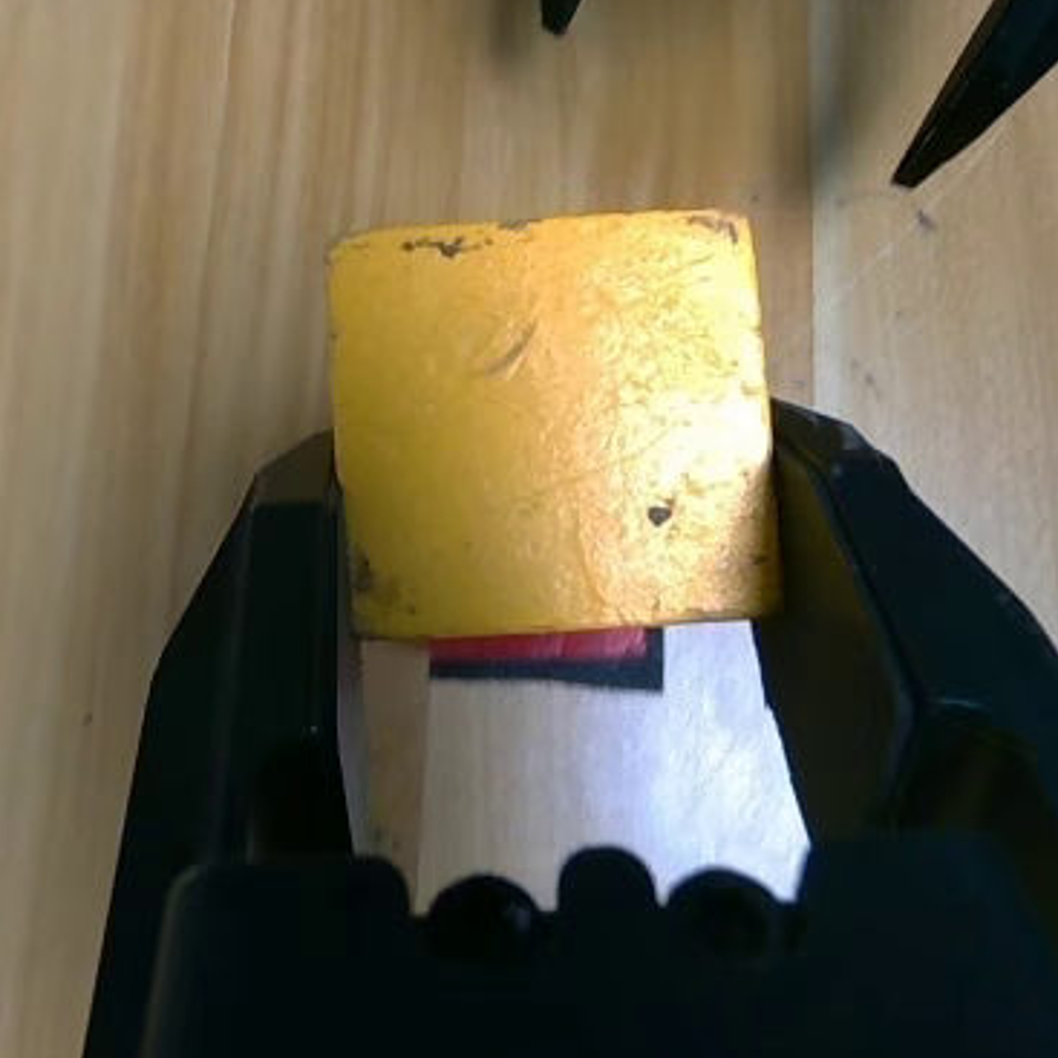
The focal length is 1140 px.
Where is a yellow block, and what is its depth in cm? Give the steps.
Position in the image: (549, 381)
Endpoints: (334, 438), (769, 412)
Size in pixels = √((769 − 334)² + (438 − 412)²) = 436 px
Real size ≈ 4.4 cm
Distance from the camera = focal length × real size ÷ size in pixels = 1140 × 4.4 ÷ 436 = 11.5 cm
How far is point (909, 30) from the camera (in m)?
0.270
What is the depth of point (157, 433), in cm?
25.7
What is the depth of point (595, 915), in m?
0.061
